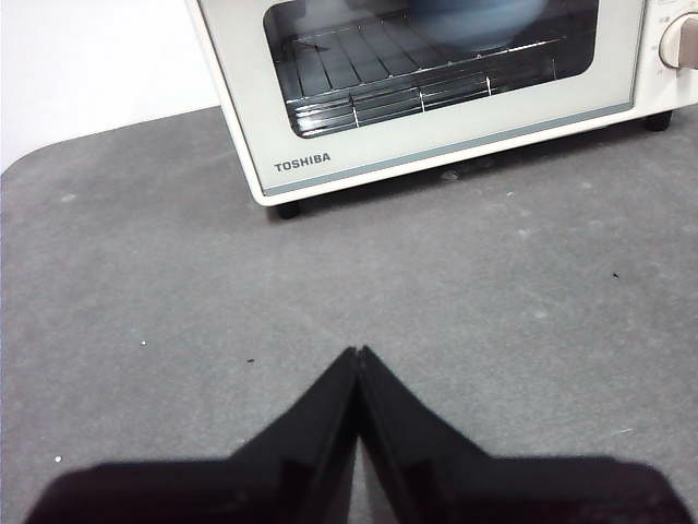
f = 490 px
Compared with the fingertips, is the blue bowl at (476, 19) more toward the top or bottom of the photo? Top
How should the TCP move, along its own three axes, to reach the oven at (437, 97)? 0.057 m to the right / 0.058 m up / 0.257 m forward
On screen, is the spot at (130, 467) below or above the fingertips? Below
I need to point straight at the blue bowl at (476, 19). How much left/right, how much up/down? 0.079 m to the right / 0.107 m up
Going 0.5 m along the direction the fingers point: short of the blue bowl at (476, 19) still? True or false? False
